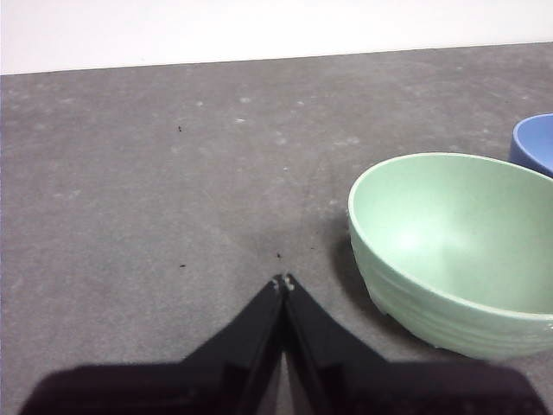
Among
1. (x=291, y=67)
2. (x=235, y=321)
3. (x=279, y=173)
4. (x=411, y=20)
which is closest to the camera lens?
(x=235, y=321)

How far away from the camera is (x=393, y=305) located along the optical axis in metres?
0.21

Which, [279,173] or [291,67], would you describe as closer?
[279,173]

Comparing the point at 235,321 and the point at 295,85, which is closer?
the point at 235,321

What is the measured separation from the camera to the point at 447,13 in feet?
2.51

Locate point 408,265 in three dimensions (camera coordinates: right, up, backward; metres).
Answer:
(0.091, -0.042, -0.286)

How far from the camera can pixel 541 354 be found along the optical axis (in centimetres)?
24.0

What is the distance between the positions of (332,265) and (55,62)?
62.1 cm

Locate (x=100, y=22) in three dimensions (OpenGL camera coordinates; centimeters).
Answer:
(-29.7, 30.2, -64.2)

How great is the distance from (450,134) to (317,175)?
0.636 ft

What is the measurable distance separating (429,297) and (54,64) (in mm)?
714

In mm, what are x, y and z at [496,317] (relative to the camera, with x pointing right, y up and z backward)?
(92, -47, -171)

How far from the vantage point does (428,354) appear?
0.24m

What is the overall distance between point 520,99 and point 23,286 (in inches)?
25.20

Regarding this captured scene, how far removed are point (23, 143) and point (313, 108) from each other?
1.169ft

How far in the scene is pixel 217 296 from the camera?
0.897 feet

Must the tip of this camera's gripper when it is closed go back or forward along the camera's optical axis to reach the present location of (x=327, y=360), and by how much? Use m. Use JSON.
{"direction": "back", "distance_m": 0.054}

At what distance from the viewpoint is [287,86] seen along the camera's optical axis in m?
0.61

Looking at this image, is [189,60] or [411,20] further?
[411,20]

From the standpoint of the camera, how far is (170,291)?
10.86 inches

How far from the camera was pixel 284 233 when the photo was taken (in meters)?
0.33

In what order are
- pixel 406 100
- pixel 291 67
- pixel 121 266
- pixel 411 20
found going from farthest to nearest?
pixel 411 20, pixel 291 67, pixel 406 100, pixel 121 266

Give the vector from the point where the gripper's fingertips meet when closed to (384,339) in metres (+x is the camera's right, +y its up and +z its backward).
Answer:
(0.064, -0.055, -0.114)

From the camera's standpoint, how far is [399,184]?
0.28 m

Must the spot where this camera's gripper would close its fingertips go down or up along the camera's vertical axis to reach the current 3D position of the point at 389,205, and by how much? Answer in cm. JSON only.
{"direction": "up", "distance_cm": 2.9}

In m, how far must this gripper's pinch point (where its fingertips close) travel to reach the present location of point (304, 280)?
0.16

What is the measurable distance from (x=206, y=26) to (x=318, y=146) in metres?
0.38
